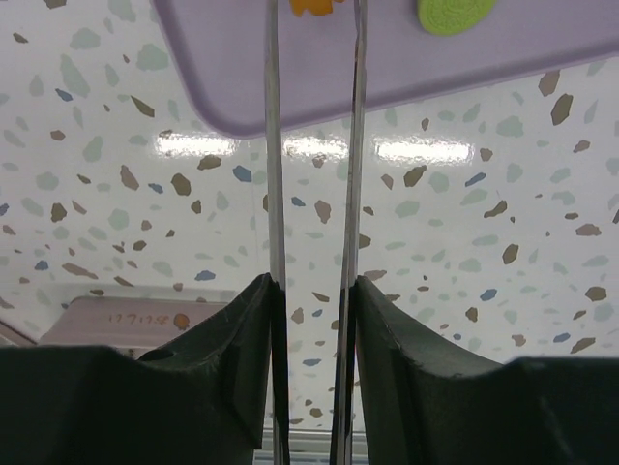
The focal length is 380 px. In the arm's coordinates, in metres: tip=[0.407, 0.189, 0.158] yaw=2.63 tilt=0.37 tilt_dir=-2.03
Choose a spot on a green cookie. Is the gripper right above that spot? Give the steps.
Green cookie: pixel (441, 16)
Where the gripper would land: (320, 163)
Error right in the image: about 0.068 m
Error up in the image: about 0.095 m
Image right, in the arm's axes = (cos(yaw), sin(yaw)) = (cos(2.63), sin(2.63)) = (-0.872, 0.490)
Image up, in the arm's axes = (-sin(yaw), cos(yaw)) = (-0.490, -0.872)
Move = error right * image right + error up * image up = 0.068 * (-0.872, 0.490) + 0.095 * (-0.490, -0.872) = (-0.106, -0.050) m
New position = tip + move = (0.407, 0.189) + (-0.106, -0.050) = (0.301, 0.139) m
Distance to move = sqrt((-0.106)^2 + (-0.050)^2) = 0.117 m
Lined up (within 0.02 m)? 0.117 >= 0.02, so no
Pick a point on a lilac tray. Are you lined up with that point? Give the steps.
Lilac tray: pixel (525, 38)
Where the gripper would land: (320, 163)
Error right in the image: about 0.126 m
Error up in the image: about 0.084 m
Image right, in the arm's axes = (cos(yaw), sin(yaw)) = (cos(2.63), sin(2.63)) = (-0.872, 0.490)
Image up, in the arm's axes = (-sin(yaw), cos(yaw)) = (-0.490, -0.872)
Move = error right * image right + error up * image up = 0.126 * (-0.872, 0.490) + 0.084 * (-0.490, -0.872) = (-0.151, -0.012) m
New position = tip + move = (0.407, 0.189) + (-0.151, -0.012) = (0.256, 0.177) m
Distance to move = sqrt((-0.151)^2 + (-0.012)^2) = 0.151 m
Lined up (within 0.02 m)? 0.151 >= 0.02, so no
